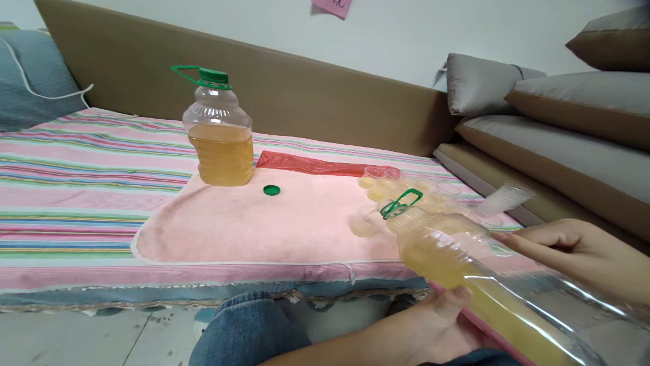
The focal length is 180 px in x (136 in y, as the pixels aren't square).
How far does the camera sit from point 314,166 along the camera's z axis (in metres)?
0.58

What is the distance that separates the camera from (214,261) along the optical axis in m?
0.28

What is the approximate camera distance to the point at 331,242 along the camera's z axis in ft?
1.18

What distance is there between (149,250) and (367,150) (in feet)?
2.74

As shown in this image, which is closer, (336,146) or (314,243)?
(314,243)

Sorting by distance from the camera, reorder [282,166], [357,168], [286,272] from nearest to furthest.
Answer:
[286,272]
[282,166]
[357,168]

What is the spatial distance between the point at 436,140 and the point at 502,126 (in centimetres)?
24.9

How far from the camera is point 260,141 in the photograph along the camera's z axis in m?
0.62

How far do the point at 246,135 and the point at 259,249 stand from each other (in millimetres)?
293

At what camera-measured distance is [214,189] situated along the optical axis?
0.41 metres

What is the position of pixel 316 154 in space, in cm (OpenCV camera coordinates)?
(-3.6, -14.7, 68.2)

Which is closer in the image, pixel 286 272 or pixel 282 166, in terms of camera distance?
pixel 286 272

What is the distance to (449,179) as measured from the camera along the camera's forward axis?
76.5cm

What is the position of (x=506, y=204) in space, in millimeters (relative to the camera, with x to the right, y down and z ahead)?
(514, 83, 525)

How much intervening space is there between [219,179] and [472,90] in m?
0.91

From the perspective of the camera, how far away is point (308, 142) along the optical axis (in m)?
0.75

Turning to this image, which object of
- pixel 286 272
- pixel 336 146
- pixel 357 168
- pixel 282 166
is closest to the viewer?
pixel 286 272

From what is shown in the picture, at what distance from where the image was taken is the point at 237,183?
432 mm

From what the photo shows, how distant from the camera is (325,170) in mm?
576

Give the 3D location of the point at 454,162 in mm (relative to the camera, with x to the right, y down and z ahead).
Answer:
(571, -123, 813)

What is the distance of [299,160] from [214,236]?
0.38 m

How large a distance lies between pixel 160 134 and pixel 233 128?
0.41 meters
